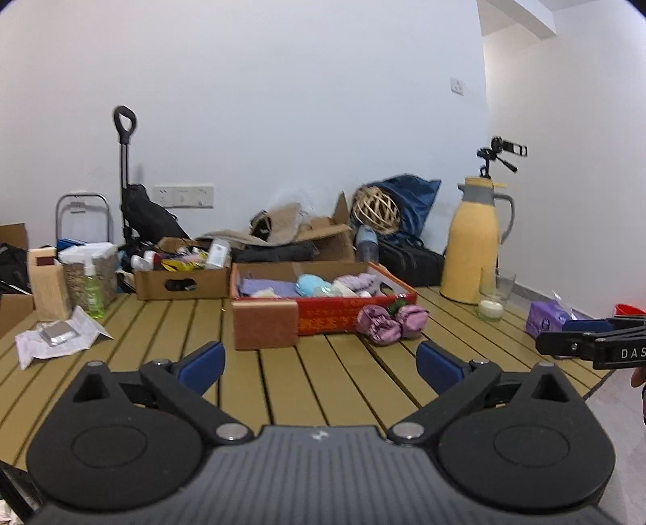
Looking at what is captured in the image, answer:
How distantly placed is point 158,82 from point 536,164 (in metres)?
2.569

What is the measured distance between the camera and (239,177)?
1.124m

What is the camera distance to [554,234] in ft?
5.822

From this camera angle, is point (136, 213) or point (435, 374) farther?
point (136, 213)

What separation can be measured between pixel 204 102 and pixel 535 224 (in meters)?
2.376

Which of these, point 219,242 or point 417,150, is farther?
point 417,150

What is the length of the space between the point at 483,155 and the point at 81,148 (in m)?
1.696

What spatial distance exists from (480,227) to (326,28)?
111.1 centimetres

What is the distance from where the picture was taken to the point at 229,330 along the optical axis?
19.34 inches

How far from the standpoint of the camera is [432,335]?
512mm

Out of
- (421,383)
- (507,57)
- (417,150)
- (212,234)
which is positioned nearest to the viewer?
(421,383)

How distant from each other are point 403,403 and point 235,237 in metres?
0.625

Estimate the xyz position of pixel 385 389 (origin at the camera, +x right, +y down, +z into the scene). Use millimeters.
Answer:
(81, 154, 360)

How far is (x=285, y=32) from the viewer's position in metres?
0.994

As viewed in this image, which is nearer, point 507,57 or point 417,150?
point 417,150

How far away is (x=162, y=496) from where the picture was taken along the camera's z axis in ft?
0.116

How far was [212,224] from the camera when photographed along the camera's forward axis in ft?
3.747

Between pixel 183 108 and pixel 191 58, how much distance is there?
23.3cm

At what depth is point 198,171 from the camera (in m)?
1.074

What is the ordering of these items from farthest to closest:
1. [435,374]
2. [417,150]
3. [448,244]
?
[417,150], [448,244], [435,374]

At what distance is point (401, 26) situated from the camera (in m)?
1.096

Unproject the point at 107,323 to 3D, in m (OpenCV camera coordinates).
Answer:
(-0.398, 0.100, 0.450)

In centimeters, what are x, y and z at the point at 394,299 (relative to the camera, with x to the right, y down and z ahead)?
(12.6, 5.2, 51.1)
